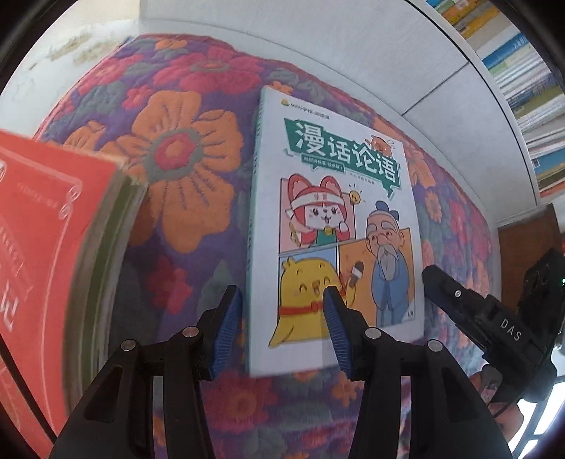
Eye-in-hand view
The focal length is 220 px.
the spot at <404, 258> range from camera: 17.2 cm
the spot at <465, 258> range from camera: 24.1 cm
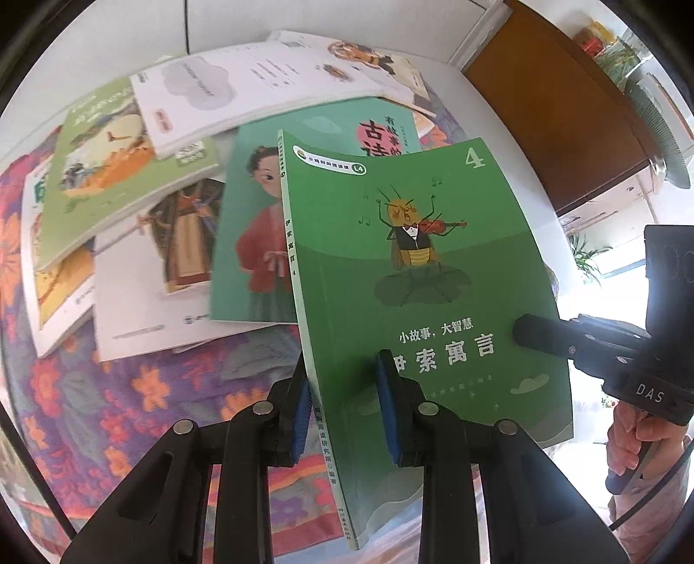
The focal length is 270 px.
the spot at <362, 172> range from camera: 17.1 cm
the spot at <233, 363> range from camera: 15.0 cm
